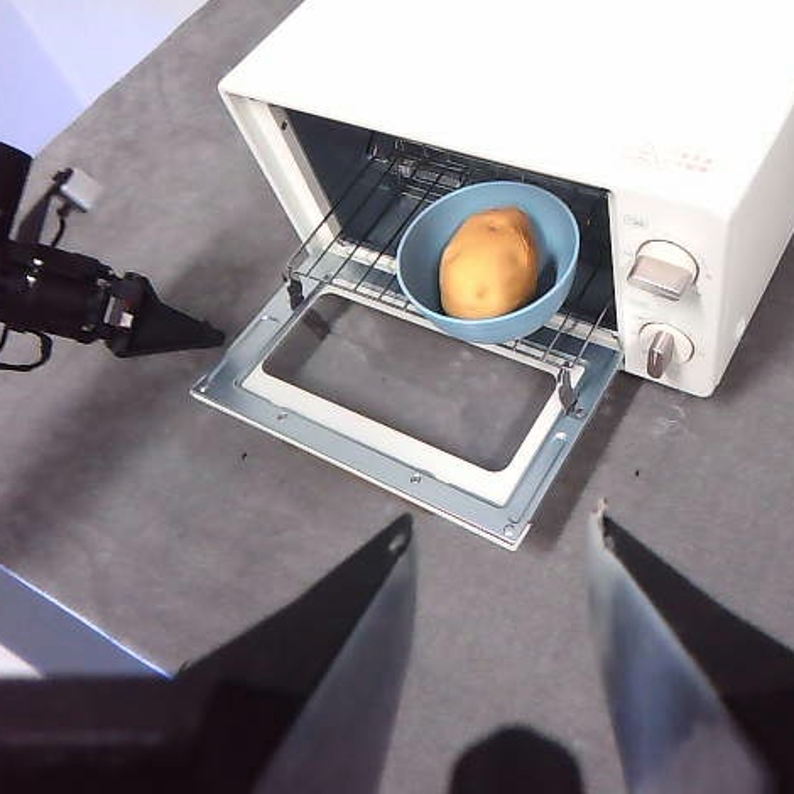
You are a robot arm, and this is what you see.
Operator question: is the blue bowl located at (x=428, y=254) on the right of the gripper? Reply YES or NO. NO
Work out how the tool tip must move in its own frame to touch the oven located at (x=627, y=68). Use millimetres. right: 73 millimetres, up: 84 millimetres, forward: 370 millimetres
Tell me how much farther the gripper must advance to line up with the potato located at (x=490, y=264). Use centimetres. 35 centimetres
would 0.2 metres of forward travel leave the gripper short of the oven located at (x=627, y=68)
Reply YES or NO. YES
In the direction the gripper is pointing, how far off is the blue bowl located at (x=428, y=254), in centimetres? 40 centimetres
